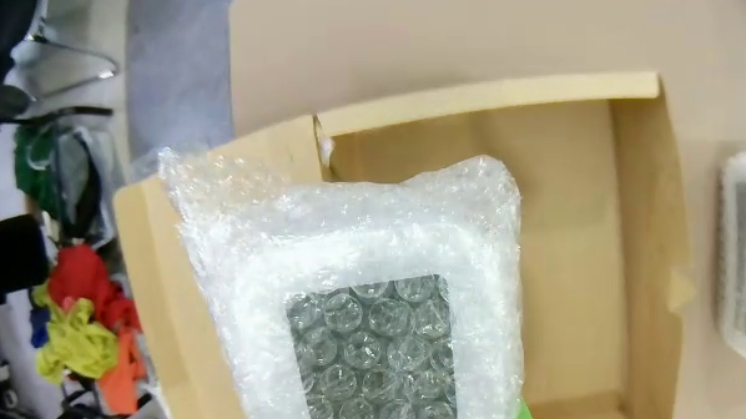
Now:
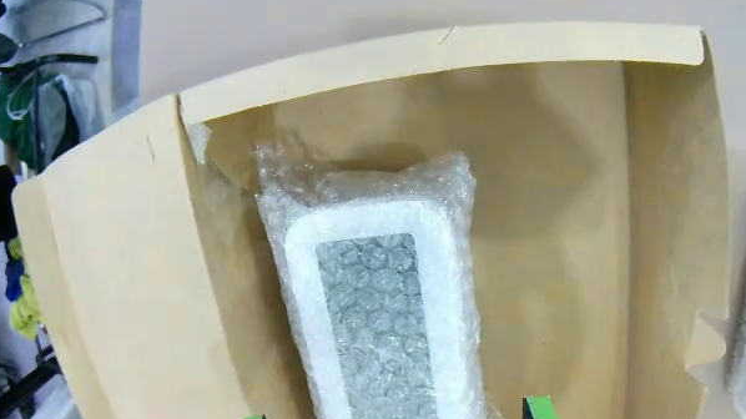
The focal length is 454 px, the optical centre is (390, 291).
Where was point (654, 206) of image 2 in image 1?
[636, 184]
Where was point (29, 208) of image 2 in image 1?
[133, 219]
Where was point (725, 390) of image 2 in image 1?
[716, 331]
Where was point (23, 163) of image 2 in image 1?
[44, 213]
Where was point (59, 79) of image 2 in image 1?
[78, 130]
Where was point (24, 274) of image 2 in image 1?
[51, 319]
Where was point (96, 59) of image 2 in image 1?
[111, 111]
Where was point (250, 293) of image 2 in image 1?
hidden
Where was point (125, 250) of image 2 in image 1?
hidden
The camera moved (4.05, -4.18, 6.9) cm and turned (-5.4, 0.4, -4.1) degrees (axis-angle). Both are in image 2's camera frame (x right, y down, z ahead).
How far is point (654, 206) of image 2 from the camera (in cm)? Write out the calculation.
Same point in image 1: (636, 184)
Lens distortion: too large to triangulate
Estimated depth ≈ 18.1 cm
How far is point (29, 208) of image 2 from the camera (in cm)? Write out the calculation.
Same point in image 1: (133, 219)
Lens distortion: too large to triangulate
Estimated depth ≈ 21.5 cm
